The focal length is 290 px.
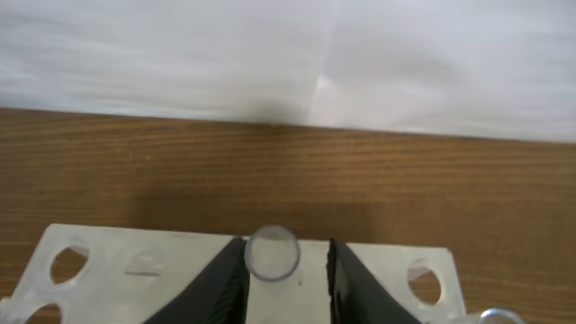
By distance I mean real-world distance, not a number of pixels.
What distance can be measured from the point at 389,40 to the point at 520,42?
0.095 metres

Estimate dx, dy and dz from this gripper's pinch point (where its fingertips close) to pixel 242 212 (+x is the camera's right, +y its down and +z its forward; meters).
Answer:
(-0.037, 0.009, 0.138)

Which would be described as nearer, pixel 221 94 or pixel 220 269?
pixel 220 269

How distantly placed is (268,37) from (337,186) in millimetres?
132

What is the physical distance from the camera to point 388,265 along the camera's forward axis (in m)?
0.129

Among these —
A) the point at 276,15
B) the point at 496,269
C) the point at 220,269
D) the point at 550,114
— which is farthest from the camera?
the point at 550,114

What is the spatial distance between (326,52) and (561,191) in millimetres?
252

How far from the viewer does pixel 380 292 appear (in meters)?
0.066

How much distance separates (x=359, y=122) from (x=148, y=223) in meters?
0.205

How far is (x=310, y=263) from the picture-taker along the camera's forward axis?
12.7cm

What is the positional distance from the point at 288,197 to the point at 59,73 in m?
0.219

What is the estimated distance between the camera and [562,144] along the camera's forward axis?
0.984 ft

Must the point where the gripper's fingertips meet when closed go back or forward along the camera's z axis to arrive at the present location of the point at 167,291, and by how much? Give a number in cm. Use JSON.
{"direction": "forward", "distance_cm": 1.8}

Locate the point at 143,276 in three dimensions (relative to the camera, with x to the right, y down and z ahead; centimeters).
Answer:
(-5.8, 4.5, 11.8)

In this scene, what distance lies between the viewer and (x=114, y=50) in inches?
8.81

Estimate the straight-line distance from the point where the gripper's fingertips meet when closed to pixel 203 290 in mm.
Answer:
35

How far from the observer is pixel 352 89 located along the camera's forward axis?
0.251 m

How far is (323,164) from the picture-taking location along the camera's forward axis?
26.6 centimetres

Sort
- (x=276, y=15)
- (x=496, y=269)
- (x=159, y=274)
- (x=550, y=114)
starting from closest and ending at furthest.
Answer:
1. (x=159, y=274)
2. (x=276, y=15)
3. (x=496, y=269)
4. (x=550, y=114)

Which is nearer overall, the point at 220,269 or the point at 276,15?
the point at 220,269

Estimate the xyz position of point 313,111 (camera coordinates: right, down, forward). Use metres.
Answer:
(0.024, -0.050, 0.273)

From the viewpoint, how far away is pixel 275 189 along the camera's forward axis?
0.249m

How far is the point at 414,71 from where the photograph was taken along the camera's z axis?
0.234 meters

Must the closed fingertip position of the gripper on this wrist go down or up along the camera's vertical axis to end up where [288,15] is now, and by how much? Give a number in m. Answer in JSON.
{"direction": "up", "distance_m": 0.130}

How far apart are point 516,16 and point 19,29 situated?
1.142 feet

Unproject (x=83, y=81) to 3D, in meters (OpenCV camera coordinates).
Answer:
(-0.177, -0.072, 0.251)

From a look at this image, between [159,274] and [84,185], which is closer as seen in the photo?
[159,274]
